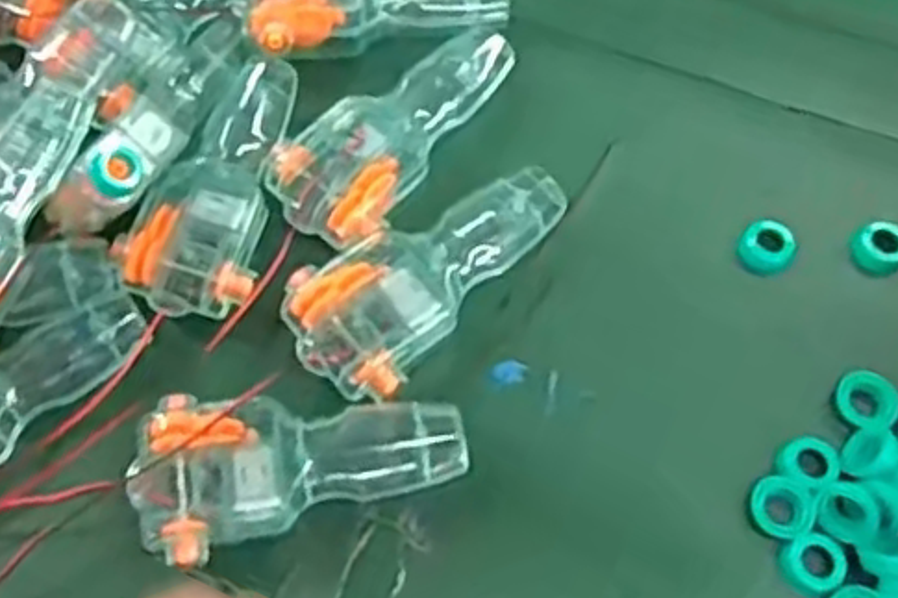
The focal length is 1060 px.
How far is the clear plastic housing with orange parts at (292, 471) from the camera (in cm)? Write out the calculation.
Endpoints: (134, 516), (457, 408)
Actual span ~ 13.1 cm
Apparent span = sqrt((457 - 134)**2 + (516 - 408)**2) = 341 px
Depth = focal length * actual span / apparent span = 1060 * 13.1 / 341 = 40.7 cm
